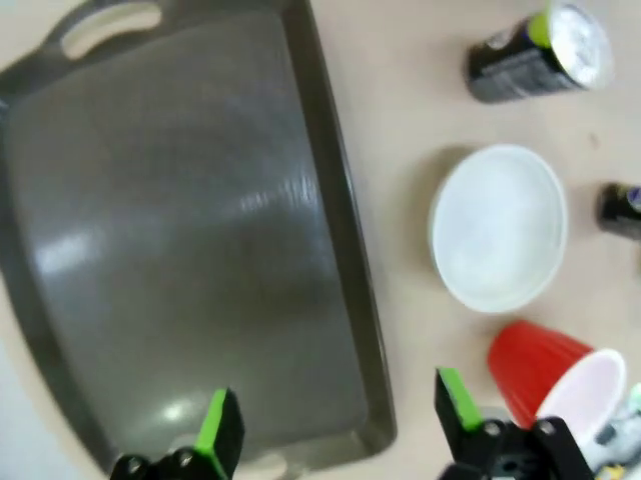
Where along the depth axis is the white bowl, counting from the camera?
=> Around 10.7 in.
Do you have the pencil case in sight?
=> no
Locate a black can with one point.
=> (x=537, y=54)
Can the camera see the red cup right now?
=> yes
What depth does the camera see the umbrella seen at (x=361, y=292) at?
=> I don't see the umbrella anywhere in the frame.
